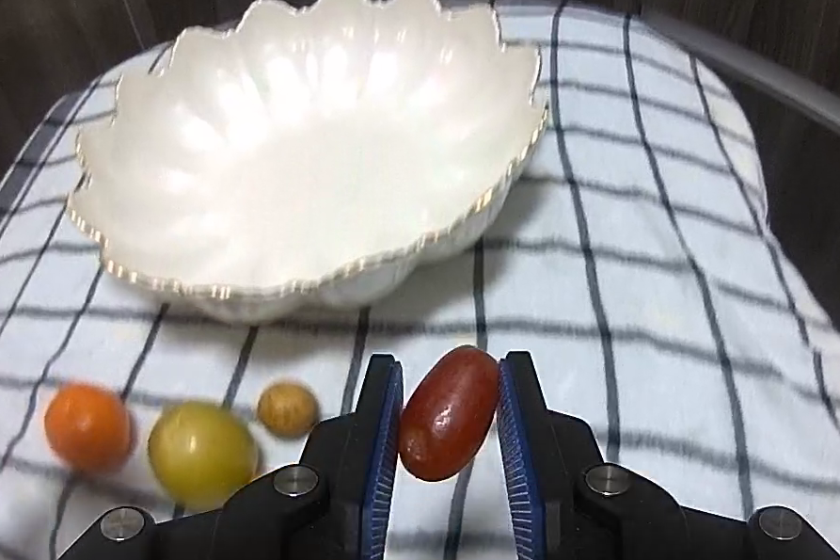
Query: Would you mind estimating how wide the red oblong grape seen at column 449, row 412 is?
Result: ~1.7 cm
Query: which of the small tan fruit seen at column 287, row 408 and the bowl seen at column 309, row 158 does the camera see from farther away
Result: The bowl
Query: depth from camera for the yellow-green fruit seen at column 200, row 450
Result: ~20.3 cm
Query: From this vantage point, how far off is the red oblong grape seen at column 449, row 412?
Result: ~10.8 cm
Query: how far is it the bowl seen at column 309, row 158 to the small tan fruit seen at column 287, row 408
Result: ~18.6 cm
